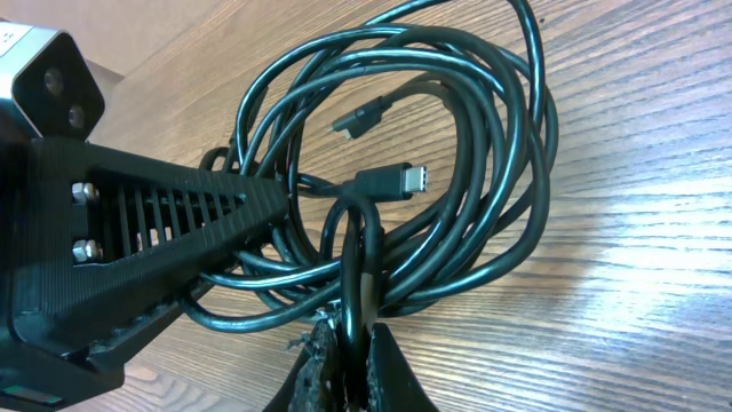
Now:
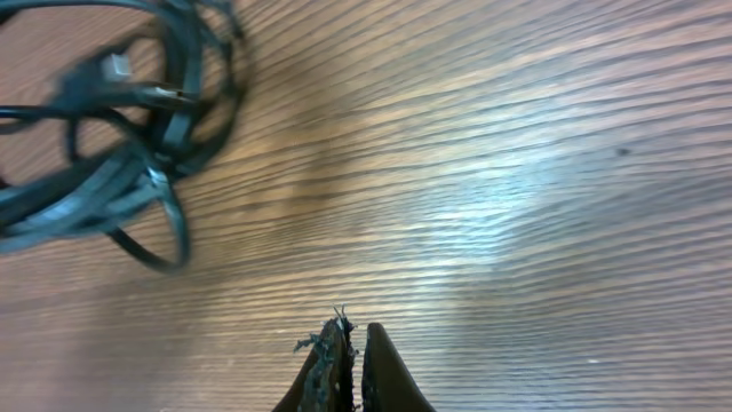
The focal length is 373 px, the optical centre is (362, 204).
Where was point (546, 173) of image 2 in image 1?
out of view
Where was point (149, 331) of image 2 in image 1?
hidden
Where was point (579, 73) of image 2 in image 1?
out of view
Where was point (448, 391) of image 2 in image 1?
out of view
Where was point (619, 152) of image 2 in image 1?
out of view
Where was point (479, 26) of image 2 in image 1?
out of view
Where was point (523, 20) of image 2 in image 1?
out of view
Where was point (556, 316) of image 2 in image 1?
out of view
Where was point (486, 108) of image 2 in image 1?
out of view
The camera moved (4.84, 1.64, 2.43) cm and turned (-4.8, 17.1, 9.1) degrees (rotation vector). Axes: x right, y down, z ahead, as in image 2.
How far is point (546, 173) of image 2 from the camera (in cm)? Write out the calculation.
Same point in image 1: out of view, so can't triangulate
Depth by eye ≈ 17.1 cm
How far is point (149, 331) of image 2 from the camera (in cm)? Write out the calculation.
Same point in image 1: hidden, so can't triangulate
Depth by eye ≈ 25.7 cm
